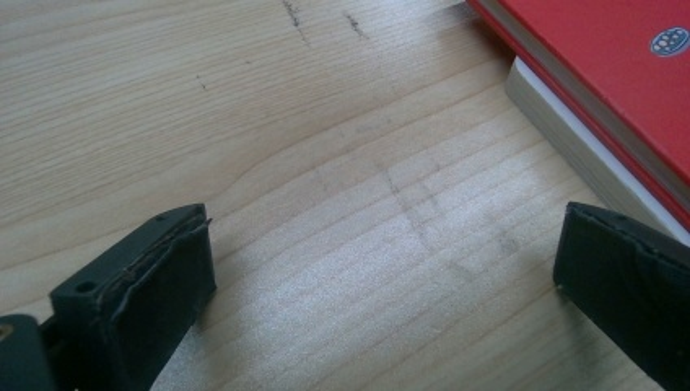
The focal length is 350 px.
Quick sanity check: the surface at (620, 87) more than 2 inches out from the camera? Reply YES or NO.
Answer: YES
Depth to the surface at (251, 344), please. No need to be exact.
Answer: 4 inches
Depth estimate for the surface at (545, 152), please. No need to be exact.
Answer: 4 inches
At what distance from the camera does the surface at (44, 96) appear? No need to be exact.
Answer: 5 inches
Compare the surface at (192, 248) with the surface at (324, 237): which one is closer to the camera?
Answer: The surface at (192, 248)
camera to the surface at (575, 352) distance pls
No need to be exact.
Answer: 3 inches
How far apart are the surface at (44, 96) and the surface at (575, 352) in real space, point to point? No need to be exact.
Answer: 7 inches
